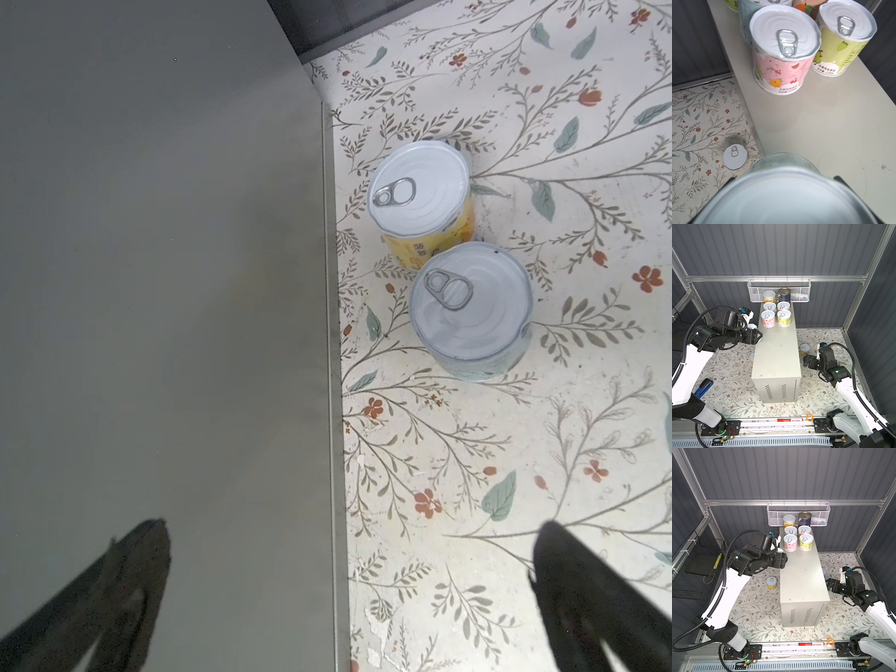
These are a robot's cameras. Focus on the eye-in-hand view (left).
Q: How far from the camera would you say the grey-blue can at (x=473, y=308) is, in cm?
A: 23 cm
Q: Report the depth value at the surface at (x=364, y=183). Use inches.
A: 14 in
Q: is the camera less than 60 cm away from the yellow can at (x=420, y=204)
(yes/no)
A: Yes
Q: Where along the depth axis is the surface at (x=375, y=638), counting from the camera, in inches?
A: 10 in
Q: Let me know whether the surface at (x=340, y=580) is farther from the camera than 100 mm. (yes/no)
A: Yes
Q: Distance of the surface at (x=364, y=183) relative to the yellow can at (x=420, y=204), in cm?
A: 12 cm
